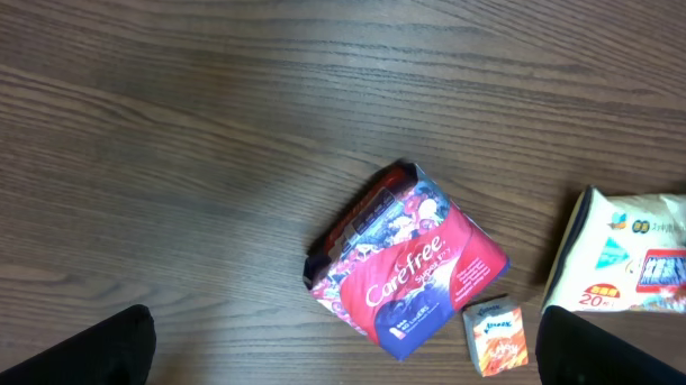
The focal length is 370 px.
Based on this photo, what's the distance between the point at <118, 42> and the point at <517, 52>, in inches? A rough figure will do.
12 inches
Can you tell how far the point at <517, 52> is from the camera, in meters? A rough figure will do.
0.30 meters
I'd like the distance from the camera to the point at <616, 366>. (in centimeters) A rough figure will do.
7 centimeters
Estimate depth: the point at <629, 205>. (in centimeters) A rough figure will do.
33 centimeters
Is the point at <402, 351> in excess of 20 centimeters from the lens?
yes
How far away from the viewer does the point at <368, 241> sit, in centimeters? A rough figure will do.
27 centimeters
